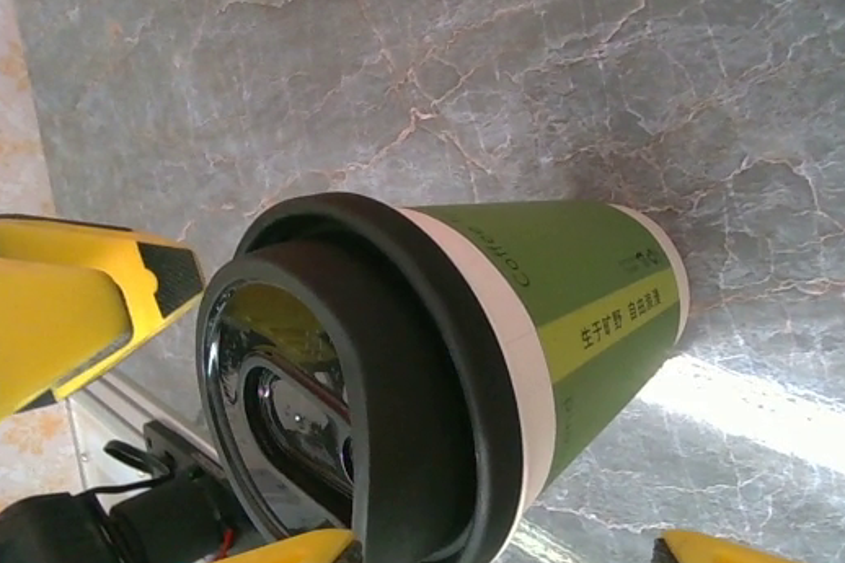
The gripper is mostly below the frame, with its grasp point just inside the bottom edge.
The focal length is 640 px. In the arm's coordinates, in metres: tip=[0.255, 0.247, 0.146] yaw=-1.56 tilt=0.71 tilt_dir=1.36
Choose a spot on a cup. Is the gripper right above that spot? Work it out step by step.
Cup: at (579, 315)
Going straight down, the gripper lands at: (788, 333)
Offset right in the image ≈ -0.022 m
Offset up in the image ≈ 0.020 m
Image right, in the arm's axes = (cos(yaw), sin(yaw)) = (cos(-1.56), sin(-1.56)) = (0.011, -1.000)
Image up, in the arm's axes = (-sin(yaw), cos(yaw)) = (1.000, 0.011)
Move = offset right * image right + offset up * image up = -0.022 * (0.011, -1.000) + 0.020 * (1.000, 0.011) = (0.020, 0.022) m
Target = tip + move = (0.255, 0.247) + (0.020, 0.022) = (0.275, 0.269) m
Distance to move = sqrt(0.020^2 + 0.022^2) = 0.030 m
Lined up (within 0.02 m)? 0.030 >= 0.02, so no
